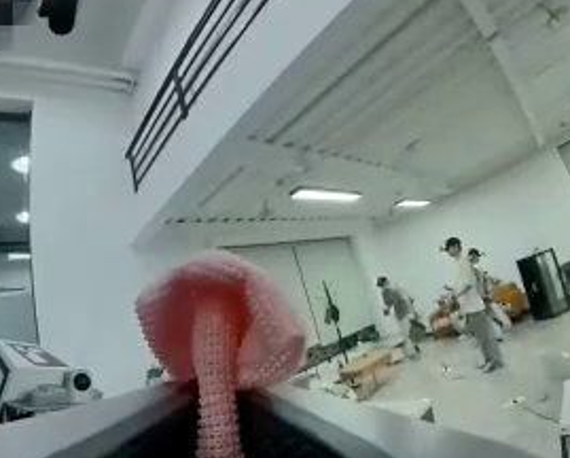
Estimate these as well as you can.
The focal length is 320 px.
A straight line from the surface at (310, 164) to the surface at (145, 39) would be 2.85 meters long.
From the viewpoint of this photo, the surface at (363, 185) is 4.65 meters away.
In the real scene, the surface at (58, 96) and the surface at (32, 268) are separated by 2.44 meters, point to point.
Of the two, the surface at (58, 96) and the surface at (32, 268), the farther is the surface at (58, 96).
